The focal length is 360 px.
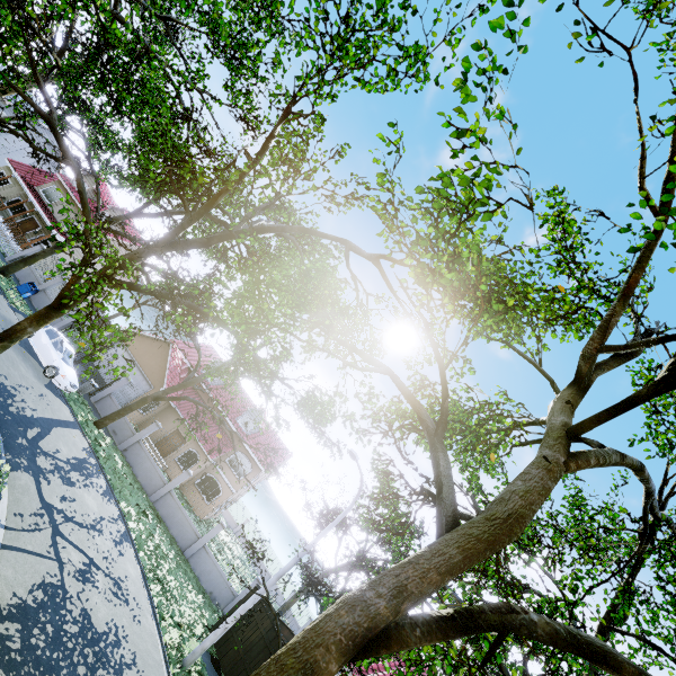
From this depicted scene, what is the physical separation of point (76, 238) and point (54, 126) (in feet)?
11.4

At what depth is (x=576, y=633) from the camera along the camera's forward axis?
3716 millimetres

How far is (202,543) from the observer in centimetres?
2037

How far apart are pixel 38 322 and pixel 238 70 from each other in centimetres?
1248

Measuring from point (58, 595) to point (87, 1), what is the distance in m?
16.4

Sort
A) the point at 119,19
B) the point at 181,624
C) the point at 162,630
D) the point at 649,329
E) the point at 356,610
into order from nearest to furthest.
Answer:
the point at 356,610 → the point at 649,329 → the point at 162,630 → the point at 181,624 → the point at 119,19

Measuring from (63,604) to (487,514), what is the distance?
10473 mm

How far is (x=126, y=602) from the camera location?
37.5 feet

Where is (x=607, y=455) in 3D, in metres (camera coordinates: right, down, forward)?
(4.05, 1.77, 5.39)

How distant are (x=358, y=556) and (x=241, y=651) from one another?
8.86 metres

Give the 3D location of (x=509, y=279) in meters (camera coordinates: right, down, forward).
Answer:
(4.04, -1.35, 8.46)

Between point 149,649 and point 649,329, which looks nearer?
point 649,329

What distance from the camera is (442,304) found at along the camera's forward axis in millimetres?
6310

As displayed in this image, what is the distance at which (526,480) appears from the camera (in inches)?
174

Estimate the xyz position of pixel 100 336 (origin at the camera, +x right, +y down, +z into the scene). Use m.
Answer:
(-5.24, -0.03, 8.00)

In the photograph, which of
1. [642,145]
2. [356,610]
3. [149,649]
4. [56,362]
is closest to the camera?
[356,610]

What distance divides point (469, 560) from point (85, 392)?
2351 cm

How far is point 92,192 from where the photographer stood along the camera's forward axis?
115 ft

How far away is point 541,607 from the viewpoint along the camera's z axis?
941 centimetres

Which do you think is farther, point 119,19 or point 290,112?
point 119,19

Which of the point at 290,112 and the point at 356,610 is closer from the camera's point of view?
the point at 356,610

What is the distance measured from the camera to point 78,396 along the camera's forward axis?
20779mm

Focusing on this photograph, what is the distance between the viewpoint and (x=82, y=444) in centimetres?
1680
